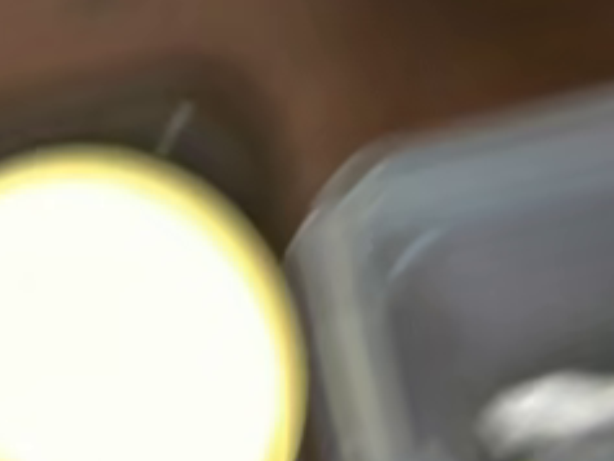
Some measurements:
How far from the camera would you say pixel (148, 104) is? Around 36.3 cm.
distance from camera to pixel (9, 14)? Approximately 37.6 cm.
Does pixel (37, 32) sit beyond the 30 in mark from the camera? No
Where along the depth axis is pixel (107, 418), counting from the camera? Maybe 33.9 cm.
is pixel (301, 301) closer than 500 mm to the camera Yes
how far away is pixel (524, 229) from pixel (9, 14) About 24.2 cm.
